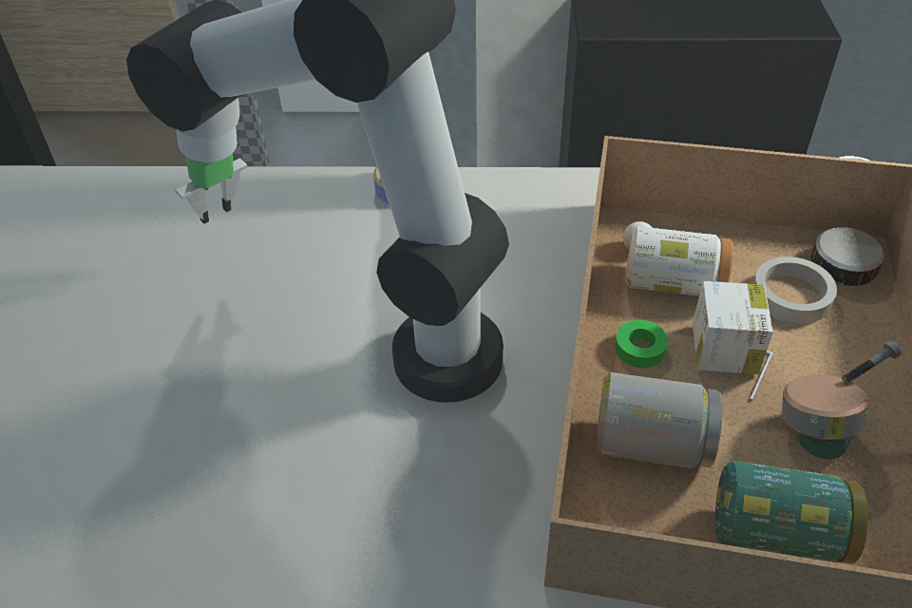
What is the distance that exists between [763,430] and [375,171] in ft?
2.119

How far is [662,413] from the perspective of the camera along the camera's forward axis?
0.895 m

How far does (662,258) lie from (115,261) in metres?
0.736

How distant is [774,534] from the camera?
2.696 ft

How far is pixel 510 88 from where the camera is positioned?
8.601 ft

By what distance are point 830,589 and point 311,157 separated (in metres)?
2.427

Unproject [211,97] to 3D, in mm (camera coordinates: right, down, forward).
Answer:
(-256, -216, 918)

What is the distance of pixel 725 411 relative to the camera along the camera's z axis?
3.279 ft

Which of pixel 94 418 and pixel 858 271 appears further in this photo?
pixel 858 271

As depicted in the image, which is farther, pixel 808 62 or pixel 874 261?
pixel 808 62

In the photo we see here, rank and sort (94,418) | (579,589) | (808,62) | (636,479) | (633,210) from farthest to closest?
1. (808,62)
2. (633,210)
3. (94,418)
4. (636,479)
5. (579,589)

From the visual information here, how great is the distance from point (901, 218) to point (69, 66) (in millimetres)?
2770

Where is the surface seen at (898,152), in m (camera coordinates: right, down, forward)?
(1.450, -0.497, 2.872)

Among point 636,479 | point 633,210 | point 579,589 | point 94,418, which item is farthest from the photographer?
point 633,210

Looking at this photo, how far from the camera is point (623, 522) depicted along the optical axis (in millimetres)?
903

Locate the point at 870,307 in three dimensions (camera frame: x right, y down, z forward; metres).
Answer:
(0.526, 0.004, 1.110)

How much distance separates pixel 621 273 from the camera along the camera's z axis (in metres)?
1.165

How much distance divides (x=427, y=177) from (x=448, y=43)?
275.1cm

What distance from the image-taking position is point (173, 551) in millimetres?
894

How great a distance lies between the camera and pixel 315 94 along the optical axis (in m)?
3.062

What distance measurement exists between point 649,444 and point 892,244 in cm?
52.0

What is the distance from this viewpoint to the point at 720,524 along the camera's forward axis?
860 mm
